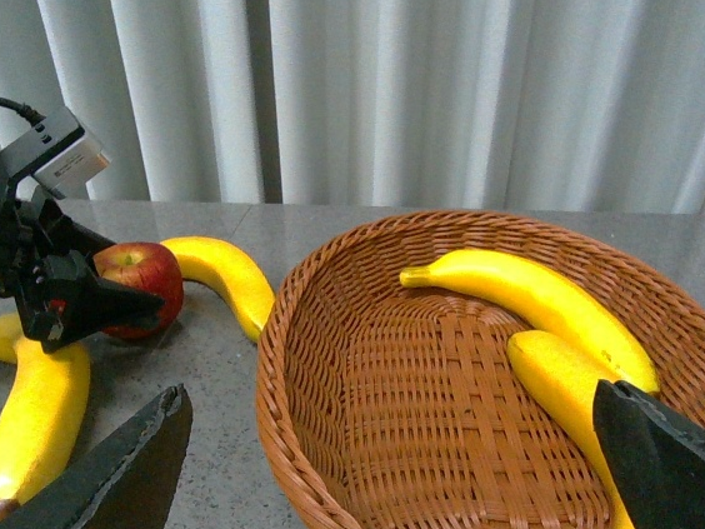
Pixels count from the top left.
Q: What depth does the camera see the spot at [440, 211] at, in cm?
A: 42.6 centimeters
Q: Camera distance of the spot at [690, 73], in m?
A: 0.571 meters
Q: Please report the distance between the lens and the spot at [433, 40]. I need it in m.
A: 0.576 meters
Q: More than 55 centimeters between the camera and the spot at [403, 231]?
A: no
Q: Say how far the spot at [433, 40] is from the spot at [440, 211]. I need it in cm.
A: 25.9 centimeters
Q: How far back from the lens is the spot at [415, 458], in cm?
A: 26.8 centimeters
